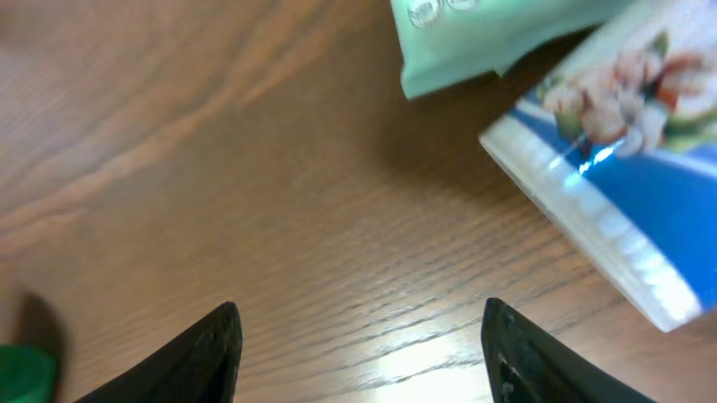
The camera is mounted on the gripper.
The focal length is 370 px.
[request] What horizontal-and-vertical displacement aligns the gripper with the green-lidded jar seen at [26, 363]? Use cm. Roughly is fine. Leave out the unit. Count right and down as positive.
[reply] -23, 14
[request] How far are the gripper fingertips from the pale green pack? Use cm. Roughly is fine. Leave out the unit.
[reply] 12
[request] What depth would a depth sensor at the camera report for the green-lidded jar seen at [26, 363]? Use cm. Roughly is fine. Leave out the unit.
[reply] 25
